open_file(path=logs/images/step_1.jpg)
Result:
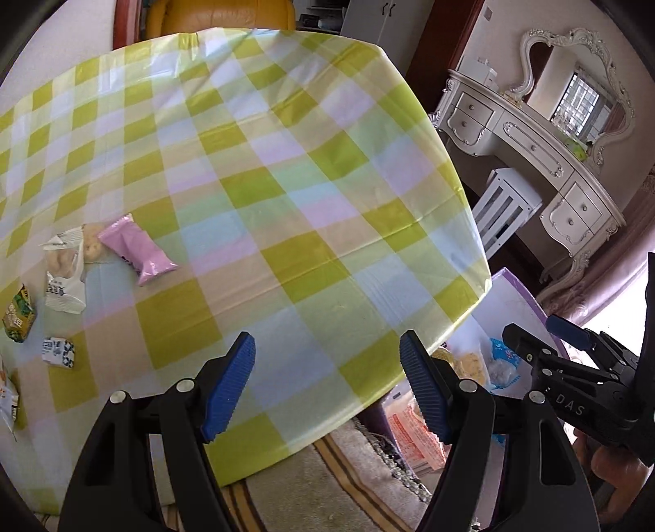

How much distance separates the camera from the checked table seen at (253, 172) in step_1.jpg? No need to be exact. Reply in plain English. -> The camera sees the checked table seen at (253, 172) in step_1.jpg at a depth of 26 centimeters.
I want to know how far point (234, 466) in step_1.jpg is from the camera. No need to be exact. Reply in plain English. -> The camera is separated from point (234, 466) in step_1.jpg by 11 centimeters.
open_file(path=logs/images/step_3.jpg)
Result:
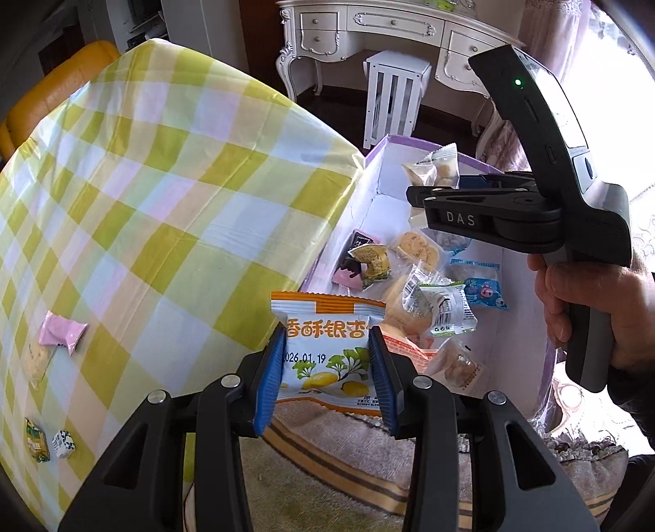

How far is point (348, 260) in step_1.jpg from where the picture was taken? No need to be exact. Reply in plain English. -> From where the picture was taken, point (348, 260) in step_1.jpg is about 22 centimeters away.
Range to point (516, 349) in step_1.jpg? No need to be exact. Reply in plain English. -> The distance from the camera to point (516, 349) in step_1.jpg comes out to 13 centimeters.
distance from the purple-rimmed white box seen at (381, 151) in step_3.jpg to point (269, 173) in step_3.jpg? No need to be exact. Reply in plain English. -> Straight-line distance, the purple-rimmed white box seen at (381, 151) in step_3.jpg to point (269, 173) in step_3.jpg: 17 centimeters.
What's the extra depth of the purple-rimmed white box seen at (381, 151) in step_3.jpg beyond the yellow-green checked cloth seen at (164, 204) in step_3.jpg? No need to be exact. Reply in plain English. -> From the camera, the purple-rimmed white box seen at (381, 151) in step_3.jpg is more distant than the yellow-green checked cloth seen at (164, 204) in step_3.jpg by 10 centimeters.
